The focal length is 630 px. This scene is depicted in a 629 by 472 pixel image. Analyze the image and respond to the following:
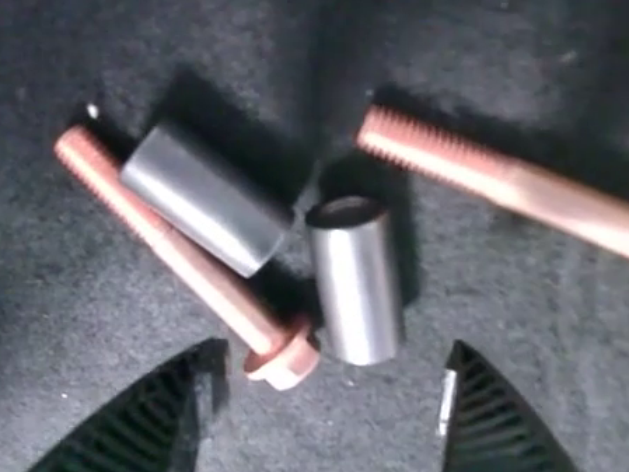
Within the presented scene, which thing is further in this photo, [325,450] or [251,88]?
[325,450]

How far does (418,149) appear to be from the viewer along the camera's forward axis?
0.144 metres

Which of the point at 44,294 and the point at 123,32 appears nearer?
the point at 123,32

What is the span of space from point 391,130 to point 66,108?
7.4 centimetres

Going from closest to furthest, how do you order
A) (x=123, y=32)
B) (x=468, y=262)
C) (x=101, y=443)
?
(x=101, y=443)
(x=123, y=32)
(x=468, y=262)

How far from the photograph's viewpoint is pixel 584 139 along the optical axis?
0.149 metres

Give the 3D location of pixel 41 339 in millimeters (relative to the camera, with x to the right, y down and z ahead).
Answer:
(-76, 29, 172)

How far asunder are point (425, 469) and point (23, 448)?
4.91 inches

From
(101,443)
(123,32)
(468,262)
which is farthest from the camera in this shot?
(468,262)

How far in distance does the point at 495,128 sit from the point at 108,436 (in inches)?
4.08

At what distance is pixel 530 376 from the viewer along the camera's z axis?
18.0 cm

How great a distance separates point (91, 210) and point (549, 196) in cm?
10.8

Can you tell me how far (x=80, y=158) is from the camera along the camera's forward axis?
141 millimetres

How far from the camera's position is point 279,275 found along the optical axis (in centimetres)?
16.4

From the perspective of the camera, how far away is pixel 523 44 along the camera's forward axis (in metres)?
0.139

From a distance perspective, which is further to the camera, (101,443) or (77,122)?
(77,122)

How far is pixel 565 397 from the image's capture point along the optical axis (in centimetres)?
18.3

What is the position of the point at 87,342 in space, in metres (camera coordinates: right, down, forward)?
(-0.063, 0.030, 0.173)

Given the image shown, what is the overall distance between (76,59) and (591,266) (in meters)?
0.132

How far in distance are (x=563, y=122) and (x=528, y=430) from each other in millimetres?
74

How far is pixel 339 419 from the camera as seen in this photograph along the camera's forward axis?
0.613 ft

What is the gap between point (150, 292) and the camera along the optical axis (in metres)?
0.166

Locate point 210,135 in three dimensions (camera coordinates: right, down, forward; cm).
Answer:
(-2.4, -2.3, 14.6)
